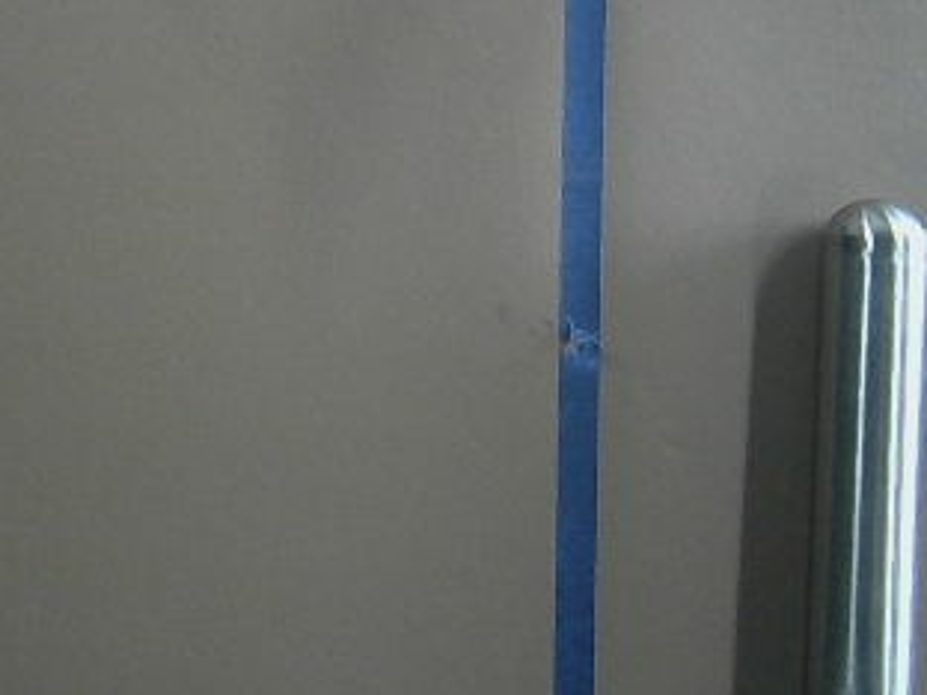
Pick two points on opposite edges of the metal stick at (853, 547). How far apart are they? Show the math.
Actual span ≈ 2.4 cm
Opposite edges: (814, 546), (918, 551)
Span in the image = sqrt((918 - 814)^2 + (551 - 546)^2) = 104 px
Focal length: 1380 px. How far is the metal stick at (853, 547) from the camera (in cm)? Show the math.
Depth = focal length * actual span / span in the image = 1380 * 2.4 / 104 = 31.8 cm
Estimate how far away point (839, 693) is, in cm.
32.1
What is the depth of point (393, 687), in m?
0.341
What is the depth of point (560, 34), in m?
0.336
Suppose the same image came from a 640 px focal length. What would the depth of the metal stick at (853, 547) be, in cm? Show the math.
Depth = focal length * actual span / span in the image = 640 * 2.4 / 104 = 14.8 cm
